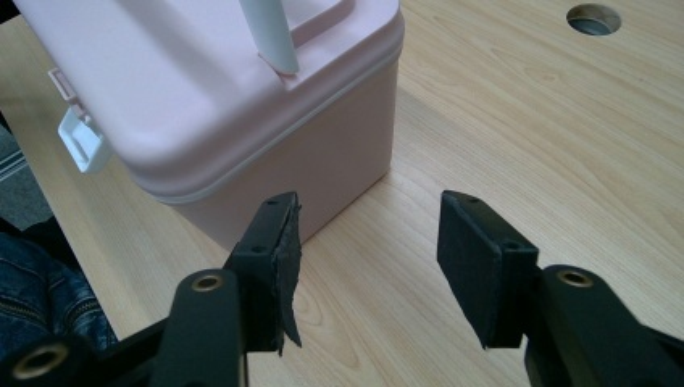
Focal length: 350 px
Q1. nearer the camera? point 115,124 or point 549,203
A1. Point 115,124.

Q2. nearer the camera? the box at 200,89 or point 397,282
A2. The box at 200,89.

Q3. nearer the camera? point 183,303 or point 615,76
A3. Point 183,303.

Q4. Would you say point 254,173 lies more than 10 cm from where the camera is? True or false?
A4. True.

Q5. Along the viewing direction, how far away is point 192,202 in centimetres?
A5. 15.4 cm.

